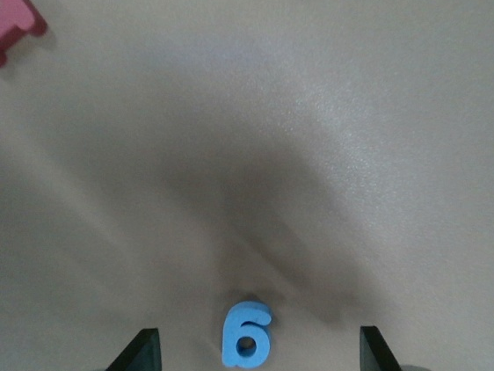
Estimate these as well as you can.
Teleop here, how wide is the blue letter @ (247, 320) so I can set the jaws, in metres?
0.022 m
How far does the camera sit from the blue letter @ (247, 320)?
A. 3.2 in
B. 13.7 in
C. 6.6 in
C.
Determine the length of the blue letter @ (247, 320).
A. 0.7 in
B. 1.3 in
B.
